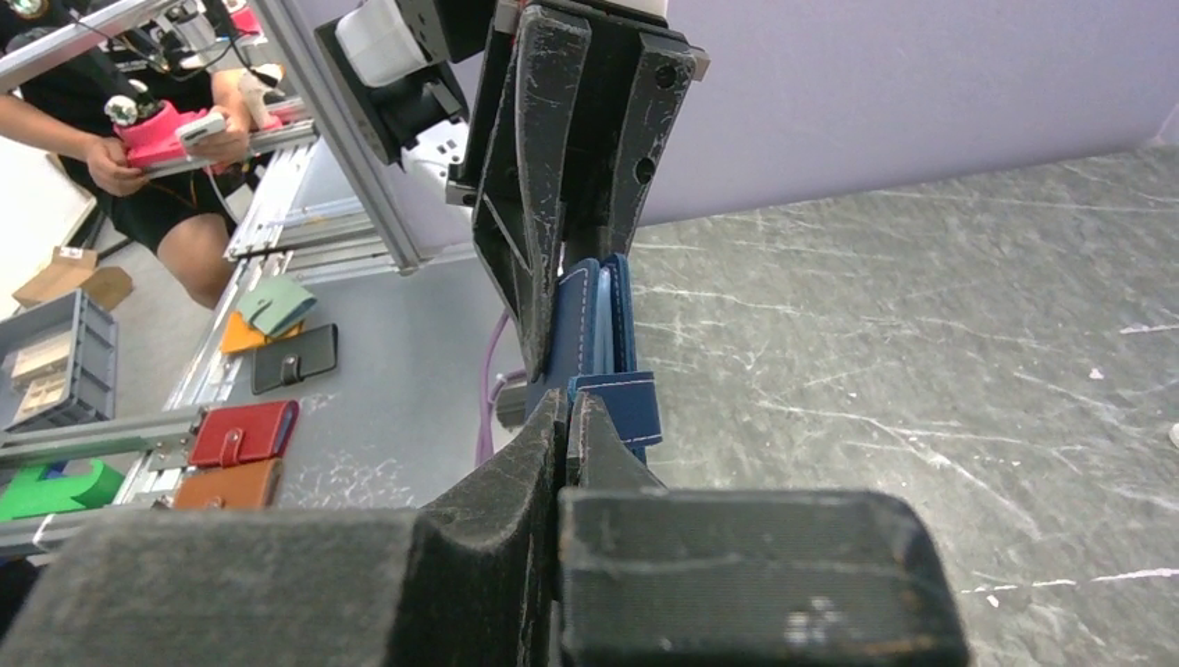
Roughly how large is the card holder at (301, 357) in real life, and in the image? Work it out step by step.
True size ≈ 10.7 cm
Edges: (254, 374), (336, 345)
Size in pixels = sqrt((336 - 254)^2 + (374 - 345)^2) = 87 px
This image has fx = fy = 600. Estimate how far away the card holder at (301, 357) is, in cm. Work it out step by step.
Distance = focal length * true size / size in pixels = 600 * 10.7 / 87 = 73.8 cm
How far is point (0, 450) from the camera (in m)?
0.724
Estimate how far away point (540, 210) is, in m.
0.209
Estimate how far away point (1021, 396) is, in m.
0.564
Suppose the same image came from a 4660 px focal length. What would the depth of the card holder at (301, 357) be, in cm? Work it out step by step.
Distance = focal length * true size / size in pixels = 4660 * 10.7 / 87 = 573.1 cm
